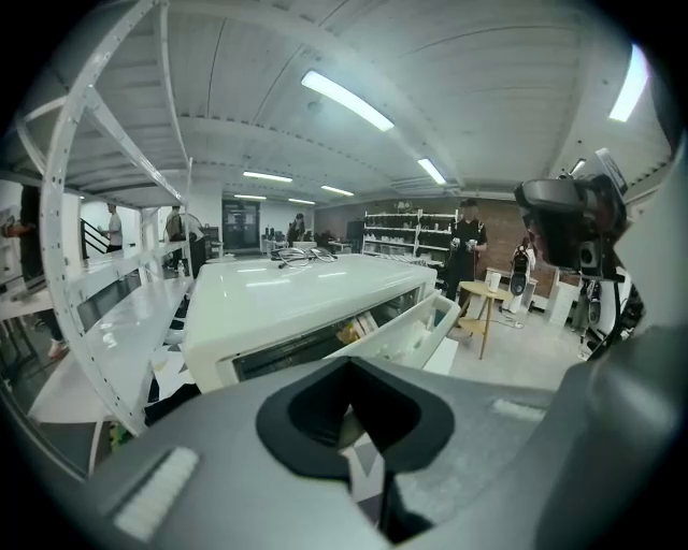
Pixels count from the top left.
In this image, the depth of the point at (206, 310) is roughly 0.11 m.
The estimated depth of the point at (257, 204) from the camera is 4.77 m.
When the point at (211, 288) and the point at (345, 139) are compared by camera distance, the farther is the point at (345, 139).
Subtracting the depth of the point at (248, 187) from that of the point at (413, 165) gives -1.36 m.
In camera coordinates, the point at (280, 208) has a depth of 4.95 m.
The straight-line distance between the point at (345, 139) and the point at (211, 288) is 3.37 m.
